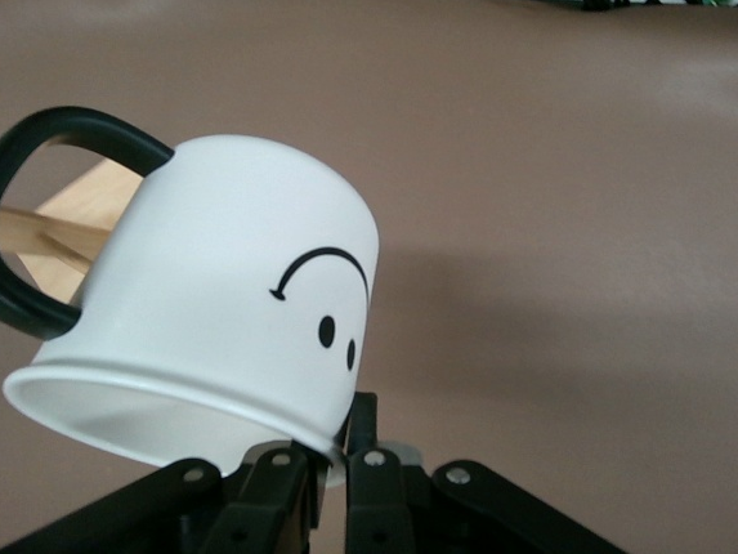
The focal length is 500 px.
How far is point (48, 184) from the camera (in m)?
0.469
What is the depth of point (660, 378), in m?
0.445
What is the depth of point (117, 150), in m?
0.137
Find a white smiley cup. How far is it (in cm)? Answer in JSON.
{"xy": [208, 338], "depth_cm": 11.2}
